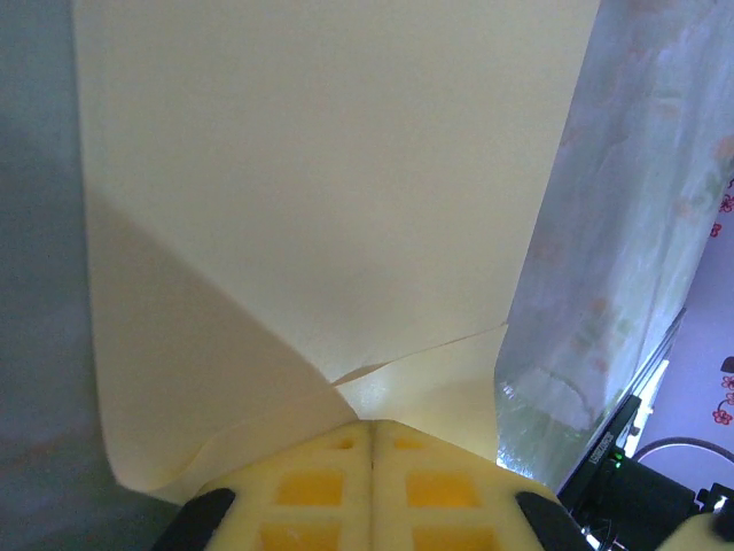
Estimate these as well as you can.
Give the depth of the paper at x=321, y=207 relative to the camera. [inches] 2.6 inches
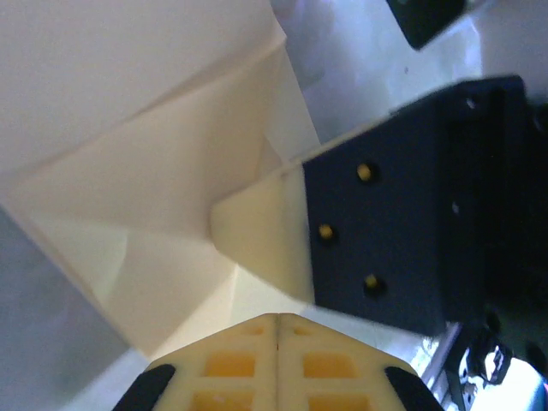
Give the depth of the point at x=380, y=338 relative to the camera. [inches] 7.6 inches
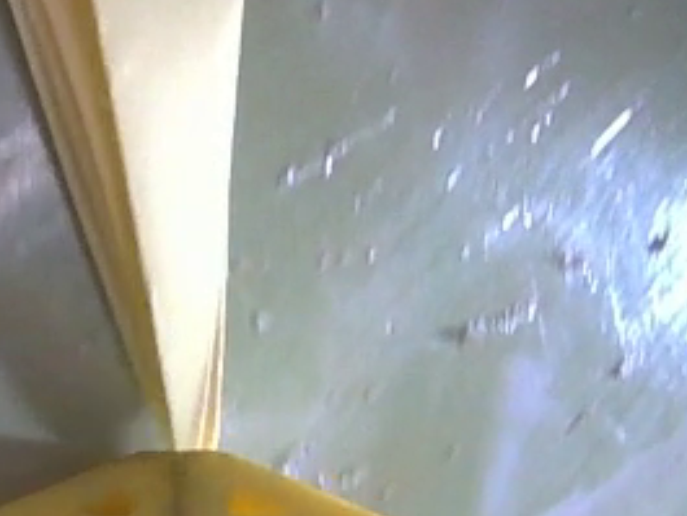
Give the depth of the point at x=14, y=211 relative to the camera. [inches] 3.1 inches
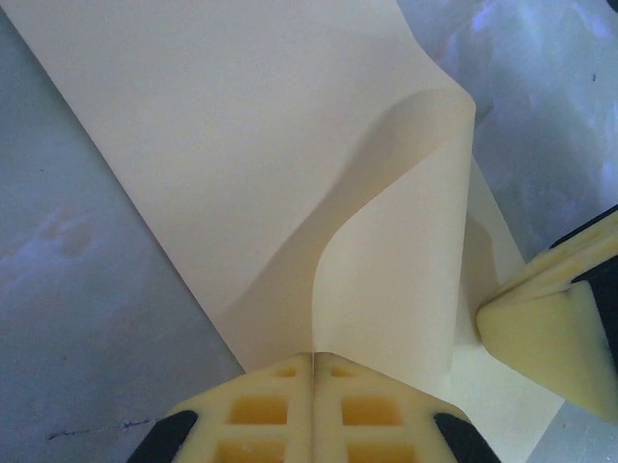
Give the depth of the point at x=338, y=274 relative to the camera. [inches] 4.0 inches
